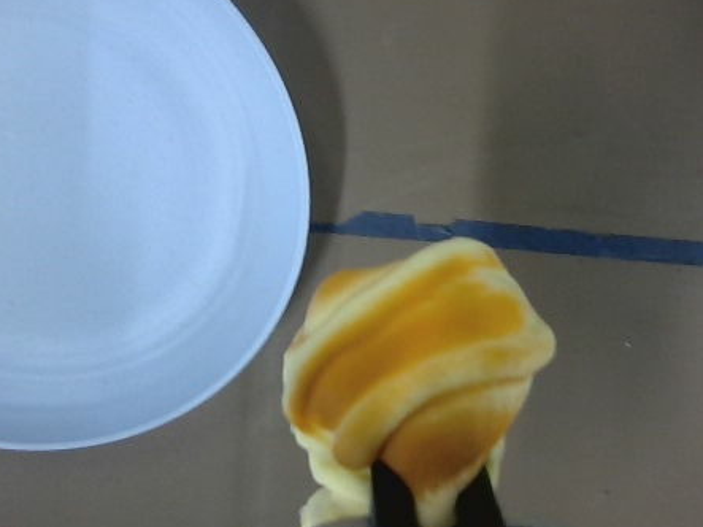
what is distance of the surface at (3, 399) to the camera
0.296 m, roughly.
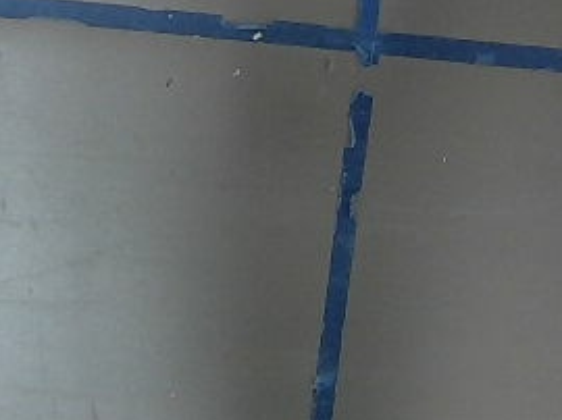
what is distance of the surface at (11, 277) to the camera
0.418 m, roughly.
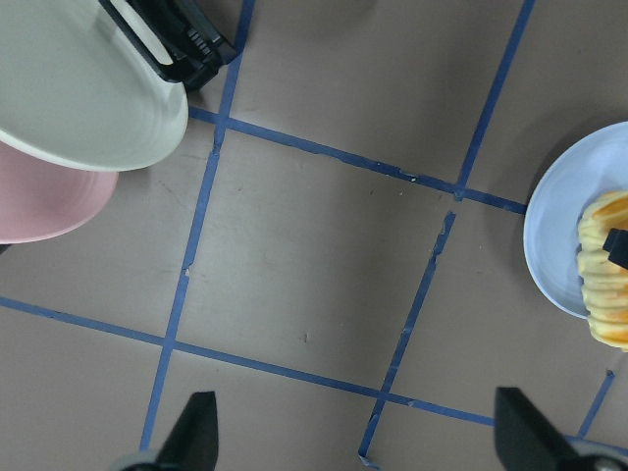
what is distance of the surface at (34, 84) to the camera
0.306 m, roughly.
